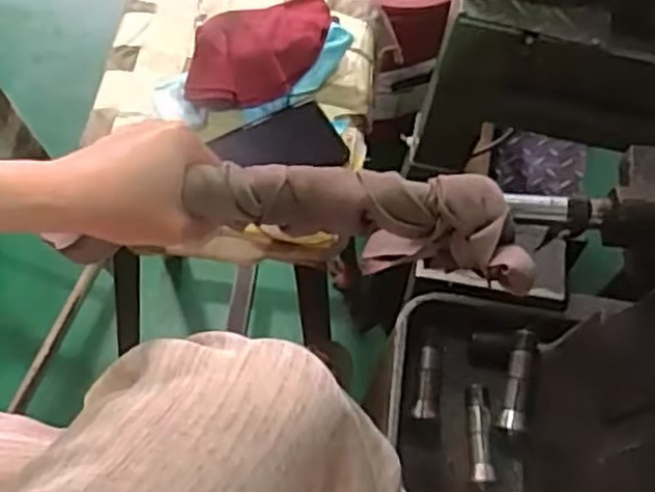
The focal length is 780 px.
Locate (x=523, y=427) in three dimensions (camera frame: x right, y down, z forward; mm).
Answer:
(140, 130, 579)

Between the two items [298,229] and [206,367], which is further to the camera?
[298,229]

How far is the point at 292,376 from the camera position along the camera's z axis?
36.2 centimetres

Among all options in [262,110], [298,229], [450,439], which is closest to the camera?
[298,229]

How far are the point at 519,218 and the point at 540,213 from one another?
11mm

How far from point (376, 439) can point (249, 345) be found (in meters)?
0.110

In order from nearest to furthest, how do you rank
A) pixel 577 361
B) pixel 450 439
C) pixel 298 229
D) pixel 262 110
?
pixel 298 229, pixel 577 361, pixel 450 439, pixel 262 110

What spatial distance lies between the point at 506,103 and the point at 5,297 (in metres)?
0.946

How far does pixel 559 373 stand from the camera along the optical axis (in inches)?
21.71

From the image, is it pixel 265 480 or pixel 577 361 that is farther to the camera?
pixel 577 361

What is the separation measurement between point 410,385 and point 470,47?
13.76 inches

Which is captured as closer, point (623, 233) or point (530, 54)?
point (623, 233)

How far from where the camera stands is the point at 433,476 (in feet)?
1.897

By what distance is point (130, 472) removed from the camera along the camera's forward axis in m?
0.334

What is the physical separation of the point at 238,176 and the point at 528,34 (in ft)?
1.403

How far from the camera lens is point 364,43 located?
2.493 feet

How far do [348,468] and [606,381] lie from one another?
19.3cm

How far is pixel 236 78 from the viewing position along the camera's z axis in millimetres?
677

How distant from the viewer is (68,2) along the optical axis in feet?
5.545

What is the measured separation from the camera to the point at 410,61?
1.316 m

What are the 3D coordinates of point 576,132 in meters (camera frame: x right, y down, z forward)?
(0.258, -0.119, 0.844)

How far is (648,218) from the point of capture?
16.17 inches

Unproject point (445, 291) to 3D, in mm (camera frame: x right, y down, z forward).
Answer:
(89, 35, 613)
